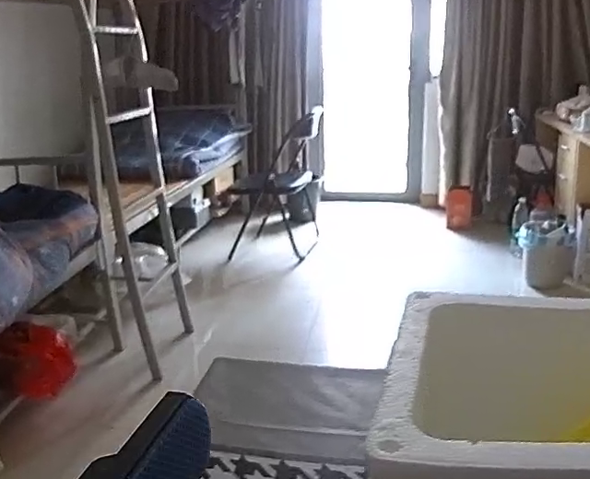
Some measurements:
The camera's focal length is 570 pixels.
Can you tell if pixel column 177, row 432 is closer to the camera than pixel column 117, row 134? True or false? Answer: True
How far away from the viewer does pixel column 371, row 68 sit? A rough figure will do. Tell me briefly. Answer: Somewhere near 3.8 metres.
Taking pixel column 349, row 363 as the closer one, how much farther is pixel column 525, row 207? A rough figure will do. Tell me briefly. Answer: Estimated 0.8 metres.
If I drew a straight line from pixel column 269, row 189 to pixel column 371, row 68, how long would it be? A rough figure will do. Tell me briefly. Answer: roughly 1.3 metres
